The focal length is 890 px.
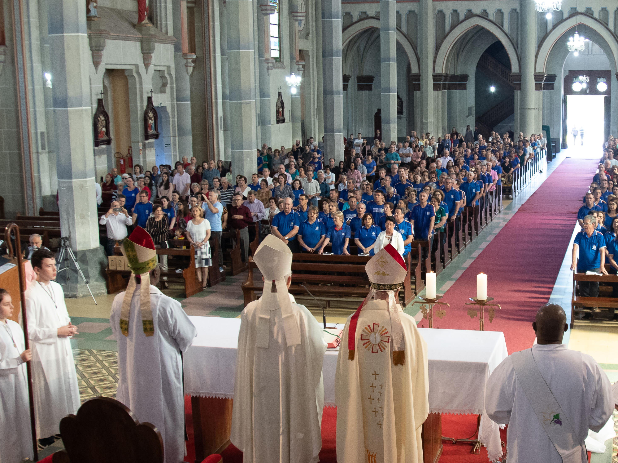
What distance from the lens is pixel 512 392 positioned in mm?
4488

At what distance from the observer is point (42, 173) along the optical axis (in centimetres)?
1869

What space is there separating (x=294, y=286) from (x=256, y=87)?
9.69m

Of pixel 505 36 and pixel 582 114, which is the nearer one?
pixel 505 36

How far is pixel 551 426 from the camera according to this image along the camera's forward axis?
4.38 m

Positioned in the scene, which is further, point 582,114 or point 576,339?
point 582,114

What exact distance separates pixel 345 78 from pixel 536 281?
79.3 ft

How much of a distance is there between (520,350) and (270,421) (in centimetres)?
183

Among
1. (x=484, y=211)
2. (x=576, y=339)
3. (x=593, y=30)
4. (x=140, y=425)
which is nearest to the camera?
(x=140, y=425)

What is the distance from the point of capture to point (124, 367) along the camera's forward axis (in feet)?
20.7

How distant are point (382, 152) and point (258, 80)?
4124mm

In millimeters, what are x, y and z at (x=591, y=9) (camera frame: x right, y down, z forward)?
(10132, -7991, 30987)

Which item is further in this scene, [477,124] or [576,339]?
[477,124]

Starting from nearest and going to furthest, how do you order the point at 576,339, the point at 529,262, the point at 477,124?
the point at 576,339 < the point at 529,262 < the point at 477,124

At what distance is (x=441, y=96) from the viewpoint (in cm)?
3310

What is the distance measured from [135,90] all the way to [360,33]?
1395cm

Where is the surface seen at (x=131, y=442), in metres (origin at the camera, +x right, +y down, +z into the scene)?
(-0.85, 1.02, 4.44)

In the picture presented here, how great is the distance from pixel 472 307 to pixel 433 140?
20990 millimetres

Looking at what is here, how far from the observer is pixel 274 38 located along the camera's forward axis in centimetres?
3070

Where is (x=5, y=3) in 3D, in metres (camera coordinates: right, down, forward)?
(-5.78, -4.41, 18.07)

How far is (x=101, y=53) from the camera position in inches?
815

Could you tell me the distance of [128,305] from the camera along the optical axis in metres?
6.23

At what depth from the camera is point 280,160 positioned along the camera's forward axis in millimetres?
24452
